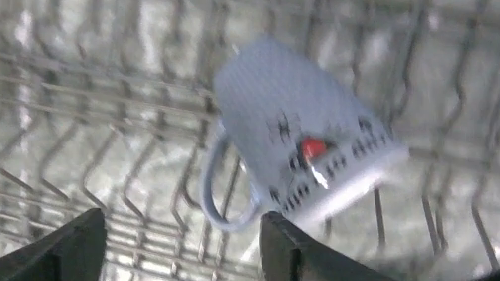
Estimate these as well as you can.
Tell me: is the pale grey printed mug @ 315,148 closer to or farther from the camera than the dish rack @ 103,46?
closer

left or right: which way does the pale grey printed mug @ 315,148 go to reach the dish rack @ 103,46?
left

